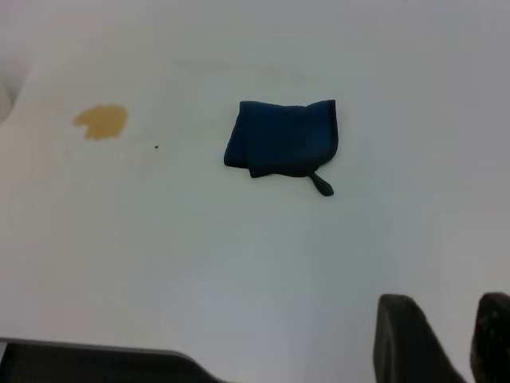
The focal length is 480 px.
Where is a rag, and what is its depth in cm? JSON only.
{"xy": [282, 137], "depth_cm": 58.0}
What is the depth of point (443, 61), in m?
0.663
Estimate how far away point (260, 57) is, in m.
0.690
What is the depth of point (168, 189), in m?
0.572
